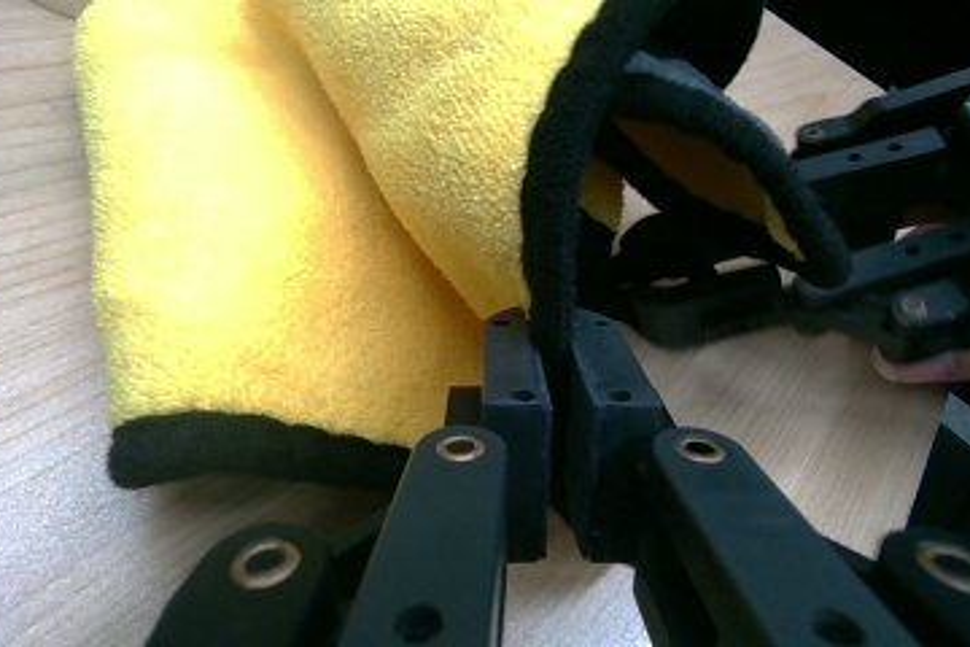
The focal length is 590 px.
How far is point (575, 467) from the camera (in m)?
0.085
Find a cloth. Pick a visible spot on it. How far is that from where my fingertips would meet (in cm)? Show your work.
Where the fingertips would meet: pixel (538, 362), depth: about 11.4 cm
Cloth: pixel (260, 279), depth: about 10.2 cm
Forward = object depth - fingertip depth = 10.2 - 11.4 = -1.2 cm
Right of the fingertips: about -4.9 cm
Down from the fingertips: about -1.5 cm
Total distance = sqrt(forward^2 + right^2 + down^2) = sqrt((-1.2)^2 + (-4.9)^2 + (-1.5)^2) = 5.3 cm
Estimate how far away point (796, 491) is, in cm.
16.9
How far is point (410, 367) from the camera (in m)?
0.115
